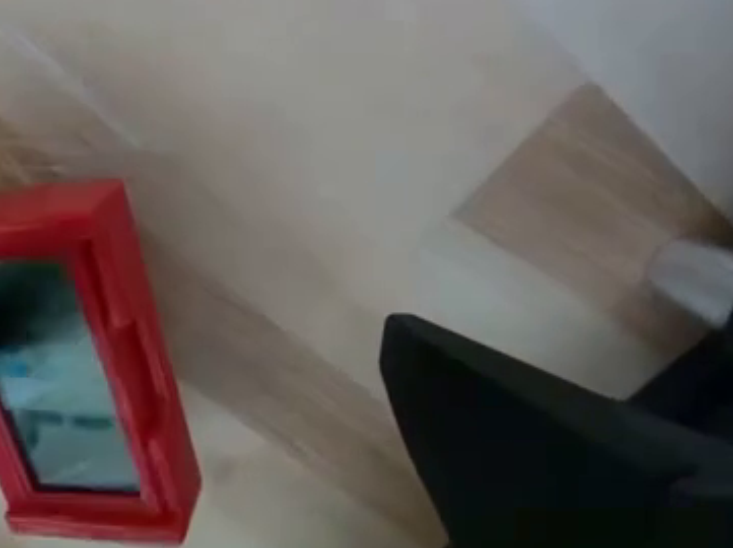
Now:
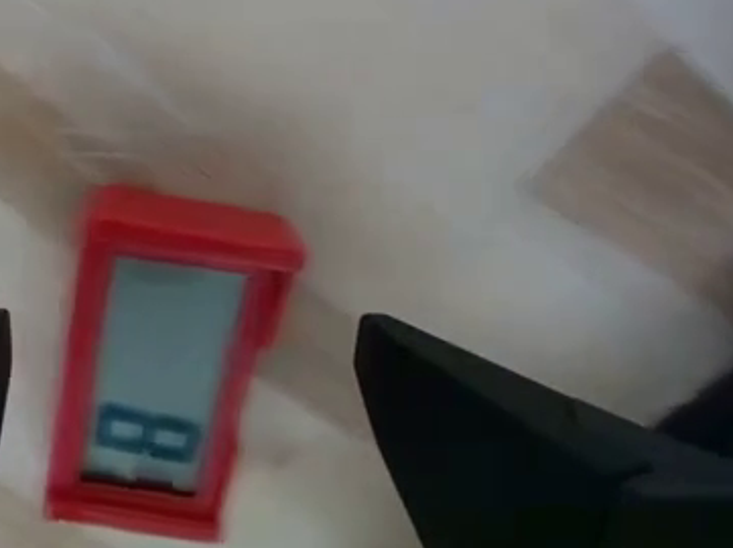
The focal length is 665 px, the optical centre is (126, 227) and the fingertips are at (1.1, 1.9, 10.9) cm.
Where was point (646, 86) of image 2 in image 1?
[569, 119]
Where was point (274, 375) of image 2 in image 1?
[202, 383]
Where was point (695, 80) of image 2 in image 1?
[614, 115]
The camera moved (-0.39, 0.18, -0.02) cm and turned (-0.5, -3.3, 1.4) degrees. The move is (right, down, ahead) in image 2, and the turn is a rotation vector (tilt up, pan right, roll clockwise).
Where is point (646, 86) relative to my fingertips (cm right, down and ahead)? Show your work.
Match in image 1: (569, 119)
Lens distortion: small
Corrected for the turn = (569, 119) rotated by (0.5, 3.3, -1.4) degrees = (624, 97)
Disparity in x = 624 - 646 = -22 px
Pixels from centre = 624 - 126 = 498 px
Depth = (focal length · move right - pixels from centre · move ahead) / disparity = (665 · (-0.39) - 498 · (-0.02)) / (-22) = (-259.35 - (-9.96)) / (-22) = -249.39 / (-22) = 11.3 cm
Right of the camera = (x - centre x) · depth / focal length = (646 - 126) · 11.3 / 665 = 8.8 cm
Down from the camera = (y - centre y) · depth / focal length = (86 - 227) · 11.3 / 665 = -2.4 cm
Offset = (right, down, depth) - fingertips = (8.8, -2.4, 11.3) - (1.1, 1.9, 10.9) = (7.7, -4.3, 0.4) cm
Between the fingers? no
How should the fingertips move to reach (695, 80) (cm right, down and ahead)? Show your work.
Match in image 1: (614, 115)
Lens distortion: small
Corrected for the turn = (614, 115) rotated by (0.5, 3.3, -1.4) degrees = (673, 91)
Disparity in x = 673 - 695 = -22 px
Pixels from centre = 673 - 126 = 547 px
Depth = (focal length · move right - pixels from centre · move ahead) / disparity = (665 · (-0.39) - 547 · (-0.02)) / (-22) = (-259.35 - (-10.94)) / (-22) = -248.41 / (-22) = 11.3 cm
Right of the camera = (x - centre x) · depth / focal length = (695 - 126) · 11.3 / 665 = 9.7 cm
Down from the camera = (y - centre y) · depth / focal length = (80 - 227) · 11.3 / 665 = -2.5 cm
Offset = (right, down, depth) - fingertips = (9.7, -2.5, 11.3) - (1.1, 1.9, 10.9) = (8.6, -4.4, 0.4) cm
Between the fingers? no
